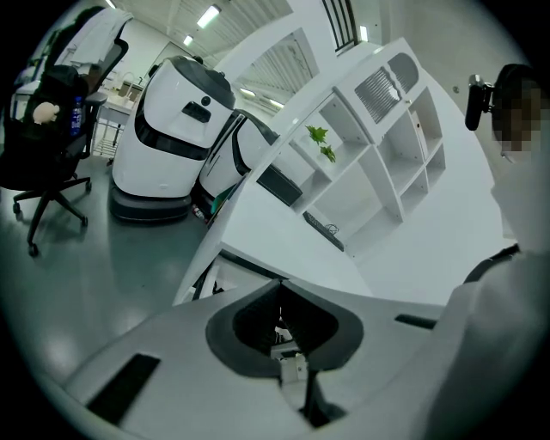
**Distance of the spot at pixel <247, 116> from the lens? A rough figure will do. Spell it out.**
Nine hundred fifty-four millimetres

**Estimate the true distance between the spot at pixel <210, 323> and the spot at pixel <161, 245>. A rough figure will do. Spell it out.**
One thousand forty-one millimetres

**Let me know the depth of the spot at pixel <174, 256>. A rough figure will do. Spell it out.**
Seven hundred fifty-one millimetres

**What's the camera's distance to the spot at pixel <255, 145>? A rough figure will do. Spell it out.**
One thousand fourteen millimetres

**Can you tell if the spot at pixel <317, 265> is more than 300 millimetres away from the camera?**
Yes

